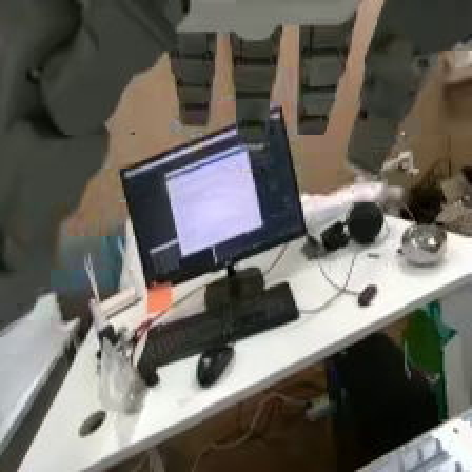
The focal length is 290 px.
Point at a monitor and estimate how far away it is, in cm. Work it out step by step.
Pixel: (209, 203)
Endpoints: (134, 232), (294, 172)
Size in pixels = sqrt((294 - 134)**2 + (232 - 172)**2) = 171 px
Actual size ~ 54.1 cm
Depth = focal length * actual size / size in pixels = 290 * 54.1 / 171 = 91.7 cm
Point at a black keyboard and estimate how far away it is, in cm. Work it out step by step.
Pixel: (277, 306)
Endpoints: (140, 362), (291, 293)
Size in pixels = sqrt((291 - 140)**2 + (362 - 293)**2) = 166 px
Actual size ~ 44.4 cm
Depth = focal length * actual size / size in pixels = 290 * 44.4 / 166 = 77.6 cm
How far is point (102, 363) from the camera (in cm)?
59.8
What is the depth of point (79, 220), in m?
2.481
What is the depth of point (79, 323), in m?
1.253
